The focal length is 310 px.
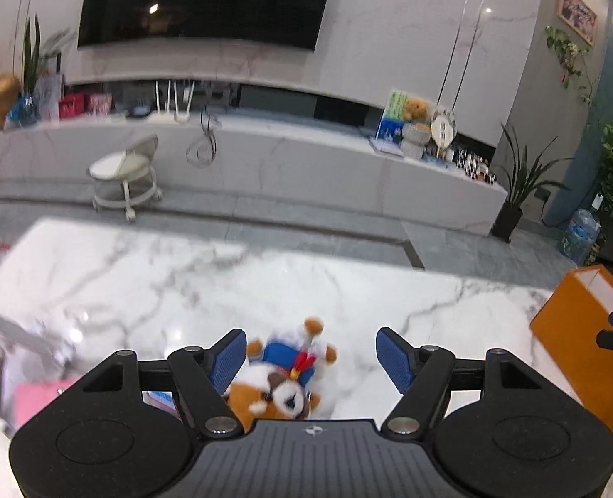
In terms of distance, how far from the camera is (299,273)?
0.402 metres

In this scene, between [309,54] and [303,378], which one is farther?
[309,54]

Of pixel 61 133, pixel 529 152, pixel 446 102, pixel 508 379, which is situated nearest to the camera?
pixel 508 379

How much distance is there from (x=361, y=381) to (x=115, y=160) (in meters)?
1.243

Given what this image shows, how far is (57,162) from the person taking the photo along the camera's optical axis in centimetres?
119.1

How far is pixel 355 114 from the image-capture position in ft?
4.926

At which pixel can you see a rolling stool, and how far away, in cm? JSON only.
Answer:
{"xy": [124, 176], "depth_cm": 101.4}

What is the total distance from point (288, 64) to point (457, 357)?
143.9 centimetres

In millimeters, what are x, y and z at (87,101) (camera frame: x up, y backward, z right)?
(828, -1256, -1216)

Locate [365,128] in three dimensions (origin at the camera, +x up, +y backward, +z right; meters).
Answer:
(0.646, -1.556, 0.312)

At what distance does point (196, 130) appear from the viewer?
121.4 centimetres

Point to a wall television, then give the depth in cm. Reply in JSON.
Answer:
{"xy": [203, 13], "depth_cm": 103.2}

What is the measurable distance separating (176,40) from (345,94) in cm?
90.1

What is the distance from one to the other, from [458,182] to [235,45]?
129.8cm

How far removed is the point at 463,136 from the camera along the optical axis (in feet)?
5.073

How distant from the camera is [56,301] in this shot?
0.879 feet

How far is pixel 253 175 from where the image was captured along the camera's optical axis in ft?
4.482

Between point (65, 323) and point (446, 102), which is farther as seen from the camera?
point (446, 102)

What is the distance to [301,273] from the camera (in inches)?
15.79
